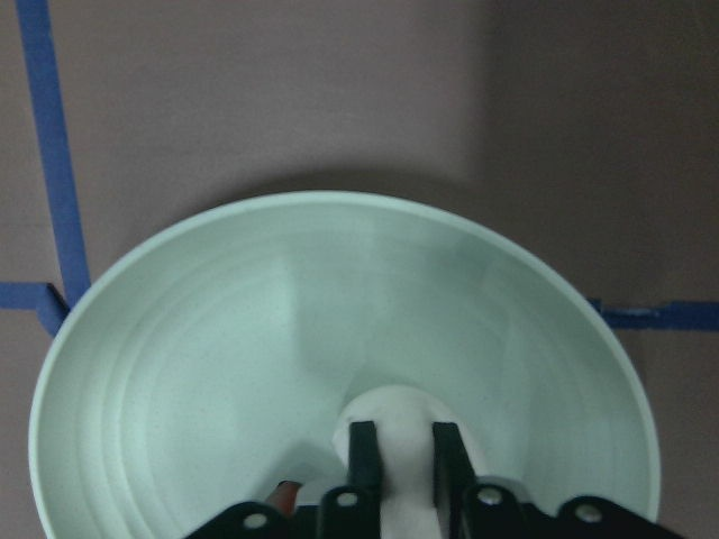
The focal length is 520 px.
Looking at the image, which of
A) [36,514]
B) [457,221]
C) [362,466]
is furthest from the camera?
[36,514]

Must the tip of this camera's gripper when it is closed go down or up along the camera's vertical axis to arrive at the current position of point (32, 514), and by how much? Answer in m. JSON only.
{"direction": "down", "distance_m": 0.043}

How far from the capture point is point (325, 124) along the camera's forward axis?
0.163 metres

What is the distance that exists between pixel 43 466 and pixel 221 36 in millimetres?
152

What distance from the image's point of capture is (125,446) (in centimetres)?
18.6

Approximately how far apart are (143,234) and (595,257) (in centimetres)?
15.1

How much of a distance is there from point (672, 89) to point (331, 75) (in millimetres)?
102

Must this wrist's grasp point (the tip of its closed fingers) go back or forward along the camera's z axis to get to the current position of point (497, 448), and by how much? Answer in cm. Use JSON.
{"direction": "forward", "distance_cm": 2.5}

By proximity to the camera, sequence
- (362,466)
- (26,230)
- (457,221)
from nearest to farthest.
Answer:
1. (362,466)
2. (457,221)
3. (26,230)

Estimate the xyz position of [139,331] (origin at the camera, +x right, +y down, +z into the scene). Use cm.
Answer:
(-7.5, 2.1, 17.4)

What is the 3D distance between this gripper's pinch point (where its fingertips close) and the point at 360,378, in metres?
0.032

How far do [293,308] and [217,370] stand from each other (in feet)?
0.121

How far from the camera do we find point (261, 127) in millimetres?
165

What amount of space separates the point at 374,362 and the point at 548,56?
11.1cm

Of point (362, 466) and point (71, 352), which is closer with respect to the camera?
point (362, 466)

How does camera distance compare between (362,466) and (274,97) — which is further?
(274,97)

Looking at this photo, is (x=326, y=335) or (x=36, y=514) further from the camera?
(x=36, y=514)

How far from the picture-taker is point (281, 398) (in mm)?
185

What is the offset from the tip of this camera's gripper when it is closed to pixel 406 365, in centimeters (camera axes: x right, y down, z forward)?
(0.3, -2.5, 1.8)

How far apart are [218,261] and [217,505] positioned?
0.099m

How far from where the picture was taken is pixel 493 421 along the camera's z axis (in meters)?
0.183

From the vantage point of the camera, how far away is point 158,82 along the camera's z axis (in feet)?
0.533

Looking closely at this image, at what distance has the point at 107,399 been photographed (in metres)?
0.179

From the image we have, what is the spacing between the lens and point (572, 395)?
0.170 metres

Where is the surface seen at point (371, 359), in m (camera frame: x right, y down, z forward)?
(0.002, 0.031, 0.179)

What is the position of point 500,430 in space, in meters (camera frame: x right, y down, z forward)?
(0.048, 0.057, 0.184)

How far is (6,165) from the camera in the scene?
0.559 ft
